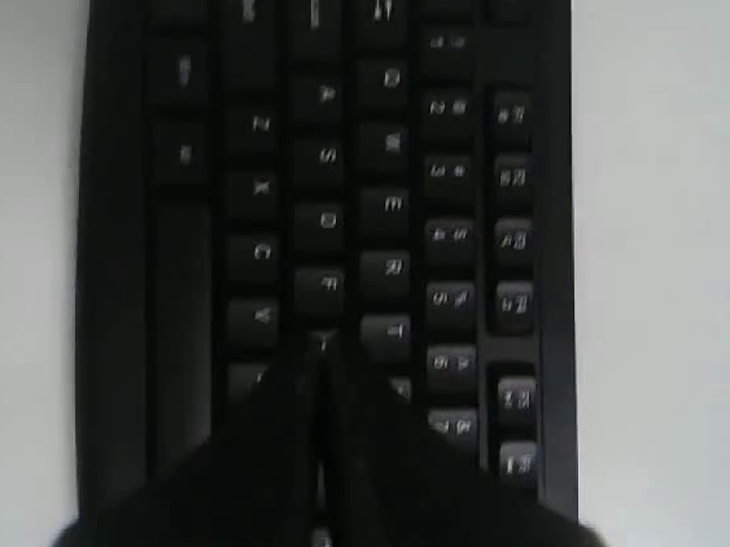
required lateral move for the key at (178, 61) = left
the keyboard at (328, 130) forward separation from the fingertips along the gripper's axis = 8.2 centimetres
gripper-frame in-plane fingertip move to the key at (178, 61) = 3.9 centimetres to the left / 5.6 centimetres up
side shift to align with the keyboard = 0.3 centimetres to the right
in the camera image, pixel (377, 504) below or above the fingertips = below
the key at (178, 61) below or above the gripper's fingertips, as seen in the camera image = above
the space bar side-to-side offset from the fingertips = 3.9 centimetres to the left
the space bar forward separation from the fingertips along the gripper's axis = 5.4 centimetres
